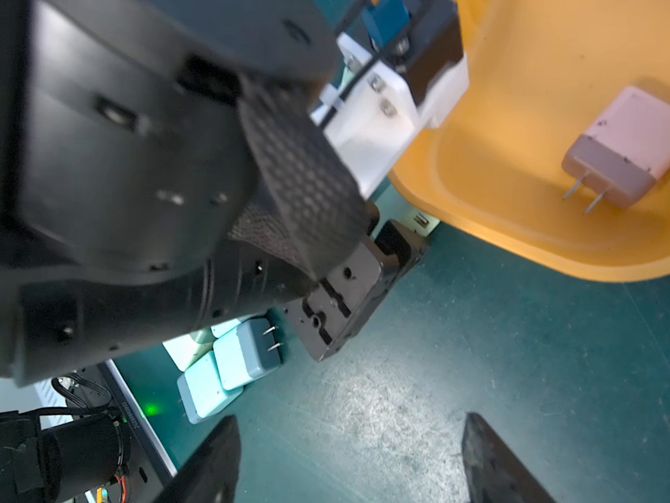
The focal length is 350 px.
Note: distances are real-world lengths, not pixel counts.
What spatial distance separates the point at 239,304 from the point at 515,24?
9.90 inches

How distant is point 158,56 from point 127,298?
2.57 inches

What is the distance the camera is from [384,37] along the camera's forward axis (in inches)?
4.89

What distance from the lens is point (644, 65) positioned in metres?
0.199

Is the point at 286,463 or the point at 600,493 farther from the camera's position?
the point at 286,463

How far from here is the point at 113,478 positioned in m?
0.365

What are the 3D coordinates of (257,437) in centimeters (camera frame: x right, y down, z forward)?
(-6.5, 14.7, 30.5)

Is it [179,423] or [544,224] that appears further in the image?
[179,423]

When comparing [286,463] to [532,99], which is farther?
[286,463]

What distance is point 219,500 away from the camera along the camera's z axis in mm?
89

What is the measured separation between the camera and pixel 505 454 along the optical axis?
0.274ft

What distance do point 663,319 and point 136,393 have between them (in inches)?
17.68

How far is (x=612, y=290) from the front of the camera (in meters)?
0.199

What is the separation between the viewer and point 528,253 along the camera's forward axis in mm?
163

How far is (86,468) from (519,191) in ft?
1.407

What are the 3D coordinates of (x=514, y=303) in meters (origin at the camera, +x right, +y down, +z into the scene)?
(0.114, 0.030, 0.222)

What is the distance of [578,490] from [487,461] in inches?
6.67

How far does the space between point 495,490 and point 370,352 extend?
0.602 feet

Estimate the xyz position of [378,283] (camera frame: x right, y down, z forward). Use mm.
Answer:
(18, 12, 146)

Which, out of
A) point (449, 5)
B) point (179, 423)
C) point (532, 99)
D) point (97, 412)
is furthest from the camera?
point (97, 412)

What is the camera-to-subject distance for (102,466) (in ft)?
1.146

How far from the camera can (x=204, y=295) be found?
0.362 feet

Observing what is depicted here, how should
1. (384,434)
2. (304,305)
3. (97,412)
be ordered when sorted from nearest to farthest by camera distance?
(304,305), (384,434), (97,412)
